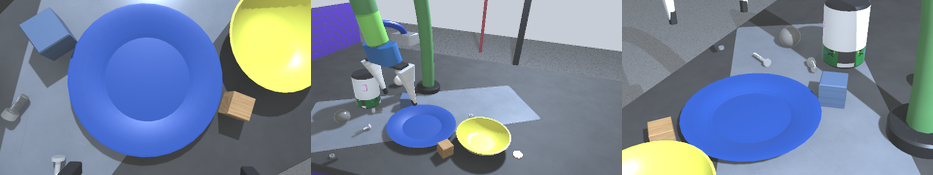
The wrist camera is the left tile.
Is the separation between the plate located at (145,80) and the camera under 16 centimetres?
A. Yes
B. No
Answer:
B.
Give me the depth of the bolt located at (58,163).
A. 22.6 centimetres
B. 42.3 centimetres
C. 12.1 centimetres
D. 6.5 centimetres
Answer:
A.
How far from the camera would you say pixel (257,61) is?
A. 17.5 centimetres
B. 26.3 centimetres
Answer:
B.
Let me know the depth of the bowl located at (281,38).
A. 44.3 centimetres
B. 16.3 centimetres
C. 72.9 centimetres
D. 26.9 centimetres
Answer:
D.
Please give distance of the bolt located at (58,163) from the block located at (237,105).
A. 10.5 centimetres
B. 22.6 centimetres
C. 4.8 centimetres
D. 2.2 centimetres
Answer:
B.
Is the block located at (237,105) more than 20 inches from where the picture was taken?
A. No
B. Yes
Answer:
A.
